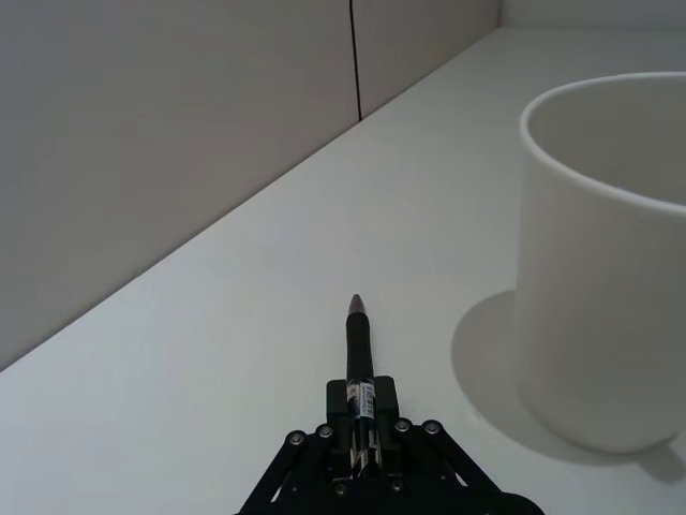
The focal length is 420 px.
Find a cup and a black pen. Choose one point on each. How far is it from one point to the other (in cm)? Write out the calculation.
Cup: at (601, 306), depth ≈ 10.5 cm
Black pen: at (362, 437), depth ≈ 15.6 cm
Offset across the image ≈ 8.0 cm
Depth offset = 15.6 - 10.5 = 5.1 cm
Straight-line distance = √(offset across the image² + depth offset²) = √(8.0² + 5.1²) = 9.5 cm
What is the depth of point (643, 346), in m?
0.105
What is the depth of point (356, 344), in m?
0.188
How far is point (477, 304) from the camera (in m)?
0.222
